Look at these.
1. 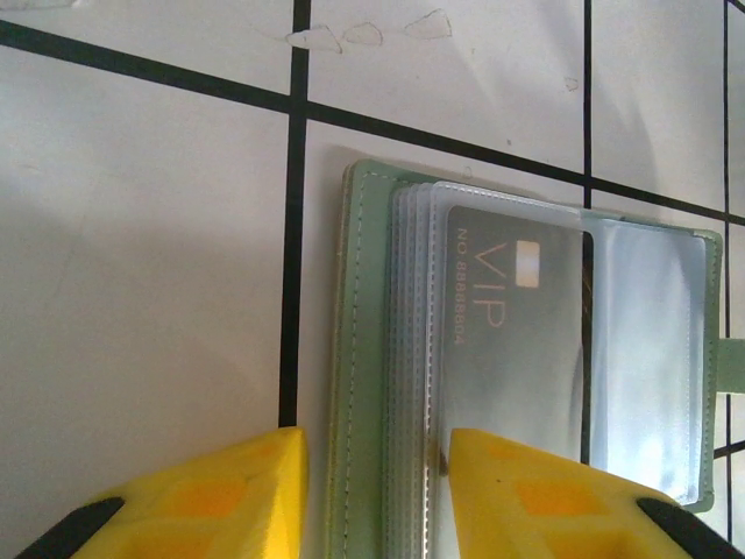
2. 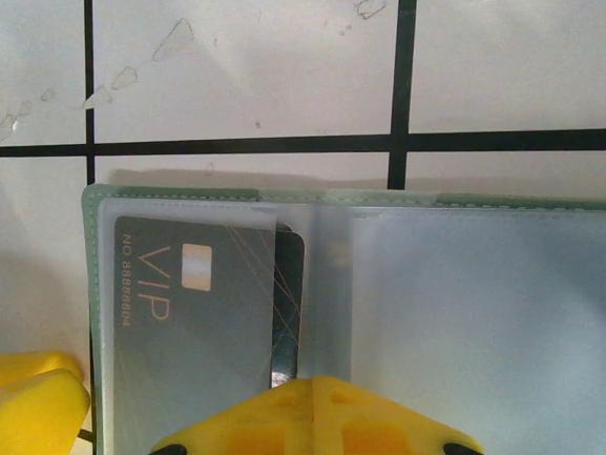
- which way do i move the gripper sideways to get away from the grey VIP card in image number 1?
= left
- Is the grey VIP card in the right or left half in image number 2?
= left
